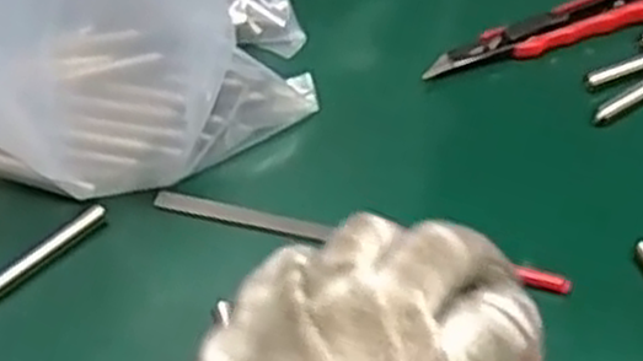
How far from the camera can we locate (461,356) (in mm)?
242

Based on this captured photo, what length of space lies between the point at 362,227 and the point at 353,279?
0.063 feet

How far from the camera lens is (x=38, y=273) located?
0.372m

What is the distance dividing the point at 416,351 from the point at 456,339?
1.1cm

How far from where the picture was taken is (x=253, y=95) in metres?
0.400

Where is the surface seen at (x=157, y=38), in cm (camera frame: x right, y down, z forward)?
(-6.4, -5.5, 37.9)

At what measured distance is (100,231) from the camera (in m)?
0.381

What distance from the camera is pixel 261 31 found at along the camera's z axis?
0.431 m

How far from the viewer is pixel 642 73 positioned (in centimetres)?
40.5

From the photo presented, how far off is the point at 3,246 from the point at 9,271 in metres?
0.017

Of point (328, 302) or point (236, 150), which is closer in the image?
point (328, 302)

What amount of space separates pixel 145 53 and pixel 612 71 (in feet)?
0.630

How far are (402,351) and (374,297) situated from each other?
0.017 meters

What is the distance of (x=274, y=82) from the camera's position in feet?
1.324

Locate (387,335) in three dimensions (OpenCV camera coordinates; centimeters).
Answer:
(1.7, 3.9, 24.6)

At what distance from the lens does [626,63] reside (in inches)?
15.93

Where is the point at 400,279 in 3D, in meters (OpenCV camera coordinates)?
(0.021, 0.026, 0.256)

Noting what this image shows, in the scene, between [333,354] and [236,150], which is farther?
[236,150]

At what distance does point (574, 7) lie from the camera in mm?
419

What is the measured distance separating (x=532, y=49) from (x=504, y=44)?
0.012 metres
